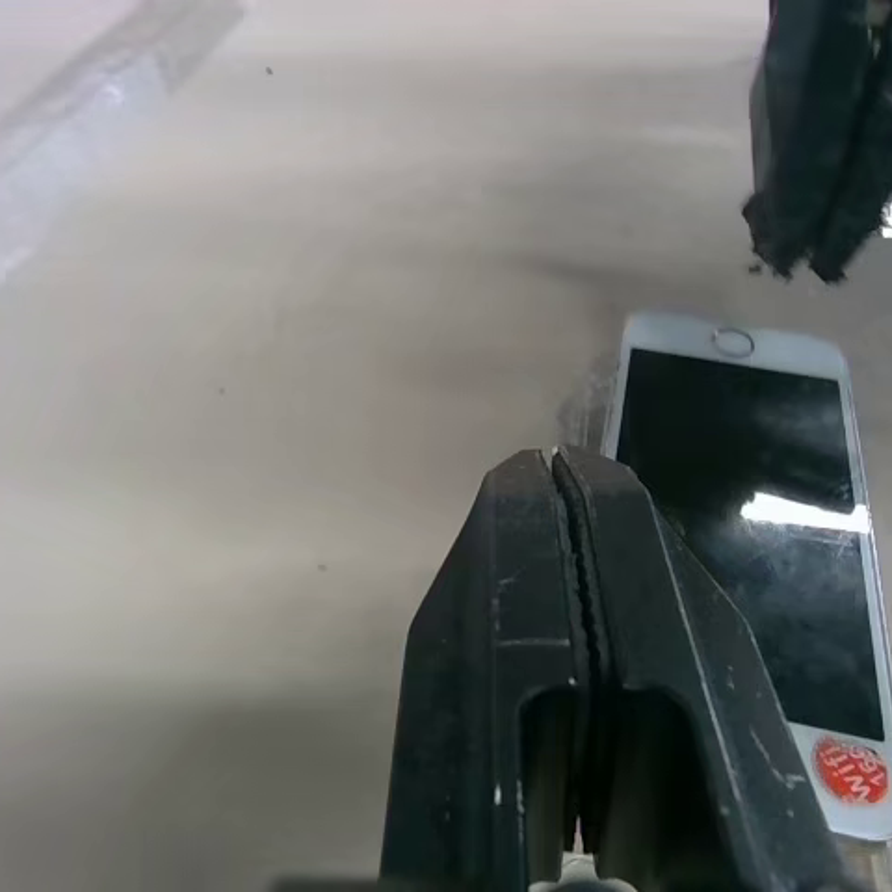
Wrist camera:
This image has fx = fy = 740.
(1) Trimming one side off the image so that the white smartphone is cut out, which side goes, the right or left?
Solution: Right.
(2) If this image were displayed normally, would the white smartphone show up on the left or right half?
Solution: Right.
